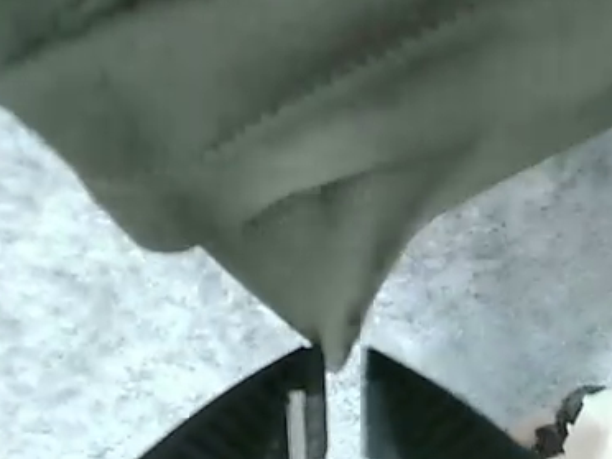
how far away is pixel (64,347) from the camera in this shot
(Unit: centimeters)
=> 14.7 centimetres
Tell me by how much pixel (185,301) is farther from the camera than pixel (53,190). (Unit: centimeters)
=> 2.9 centimetres
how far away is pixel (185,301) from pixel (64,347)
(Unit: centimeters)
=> 2.5 centimetres
